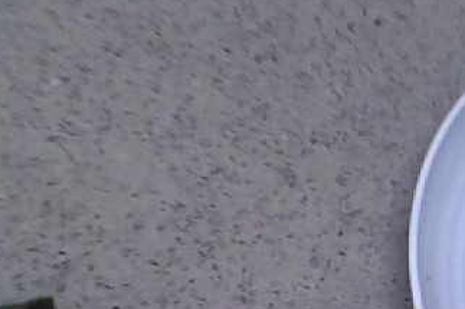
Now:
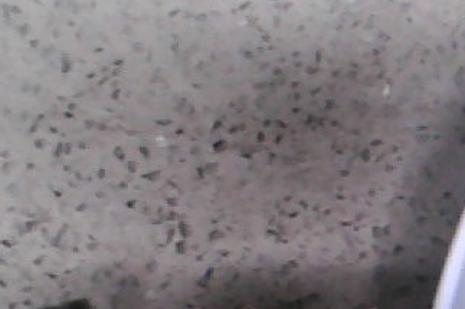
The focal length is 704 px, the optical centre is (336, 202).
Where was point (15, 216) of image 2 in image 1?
[207, 169]
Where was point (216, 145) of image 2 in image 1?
[311, 142]
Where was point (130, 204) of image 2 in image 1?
[266, 166]
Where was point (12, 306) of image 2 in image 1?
[203, 209]
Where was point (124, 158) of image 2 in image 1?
[264, 146]
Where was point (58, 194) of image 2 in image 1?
[230, 160]
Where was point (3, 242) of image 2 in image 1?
[201, 180]
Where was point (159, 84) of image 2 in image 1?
[283, 115]
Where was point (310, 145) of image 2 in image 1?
[359, 144]
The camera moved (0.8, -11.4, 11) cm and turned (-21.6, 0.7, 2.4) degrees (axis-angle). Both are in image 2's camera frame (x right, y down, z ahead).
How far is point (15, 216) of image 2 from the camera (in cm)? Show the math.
In image 1: (207, 169)
Lens distortion: small
Without the rotation = (207, 169) rotated by (21.6, -0.7, -2.4) degrees = (178, -109)
Shift in y = -109 − 216 = -325 px
Pixels from centre = -109 − 202 = -311 px
Depth = (focal length × move down − pixels from centre × move ahead) / shift = (704 × (-11.4) − (-311) × 11) / (-325) = (-8025.6 − (-3421)) / (-325) = -4604.6 / (-325) = 14.2 cm
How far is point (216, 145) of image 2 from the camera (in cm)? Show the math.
In image 1: (311, 142)
Lens distortion: small
Without the rotation = (311, 142) rotated by (21.6, -0.7, -2.4) degrees = (290, -147)
Shift in y = -147 − 145 = -292 px
Pixels from centre = -147 − 202 = -349 px
Depth = (focal length × move down − pixels from centre × move ahead) / shift = (704 × (-11.4) − (-349) × 11) / (-292) = (-8025.6 − (-3839)) / (-292) = -4186.6 / (-292) = 14.3 cm
